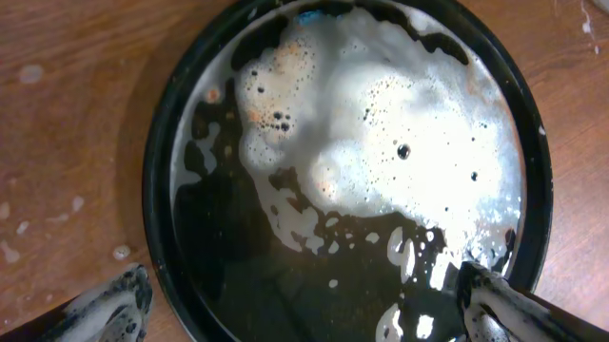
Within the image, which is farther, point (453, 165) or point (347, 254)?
point (453, 165)

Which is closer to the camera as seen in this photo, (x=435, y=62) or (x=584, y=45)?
(x=435, y=62)

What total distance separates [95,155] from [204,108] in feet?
0.26

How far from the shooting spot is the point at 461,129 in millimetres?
296

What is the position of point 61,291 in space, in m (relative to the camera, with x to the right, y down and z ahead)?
(-0.161, 0.079, 0.201)

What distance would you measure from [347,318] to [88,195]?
21.6 cm

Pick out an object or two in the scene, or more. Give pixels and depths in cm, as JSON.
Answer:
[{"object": "tray", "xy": [238, 256], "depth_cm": 23.2}]

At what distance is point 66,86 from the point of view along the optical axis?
0.686 feet

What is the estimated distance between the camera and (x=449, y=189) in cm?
28.8

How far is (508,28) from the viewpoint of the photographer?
327 millimetres

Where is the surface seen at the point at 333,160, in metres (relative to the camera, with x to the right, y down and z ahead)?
(0.023, -0.010, 0.257)

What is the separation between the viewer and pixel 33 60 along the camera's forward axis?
0.20 m

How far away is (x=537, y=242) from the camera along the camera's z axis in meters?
0.30

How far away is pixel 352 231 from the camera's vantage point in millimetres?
259

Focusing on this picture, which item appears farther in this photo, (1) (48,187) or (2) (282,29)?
(2) (282,29)

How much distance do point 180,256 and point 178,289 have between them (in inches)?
0.90

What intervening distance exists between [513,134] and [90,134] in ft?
1.23

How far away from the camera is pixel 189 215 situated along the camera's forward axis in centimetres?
22.4
